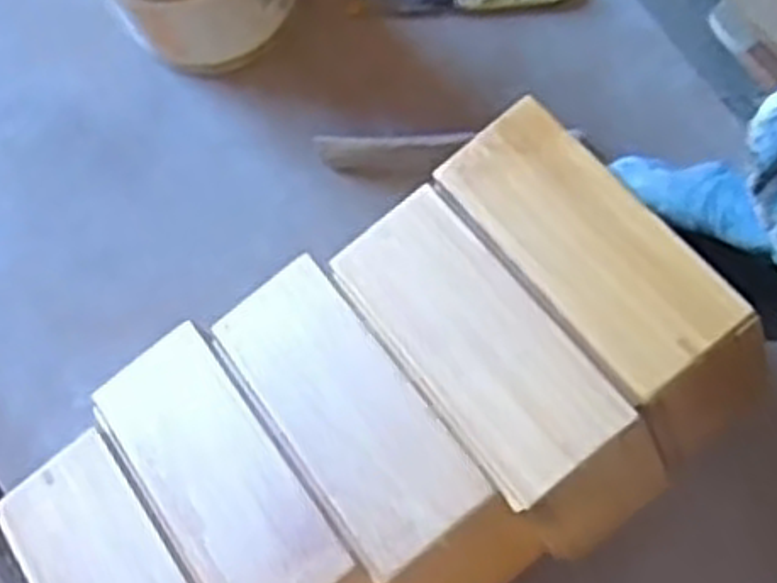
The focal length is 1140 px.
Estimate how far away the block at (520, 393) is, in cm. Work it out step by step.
Edge pixels: (383, 217), (626, 523)
Physical size ≈ 13.9 cm
Apparent size = sqrt((626 - 383)^2 + (523 - 217)^2) = 391 px
Depth = focal length * physical size / apparent size = 1140 * 13.9 / 391 = 40.5 cm
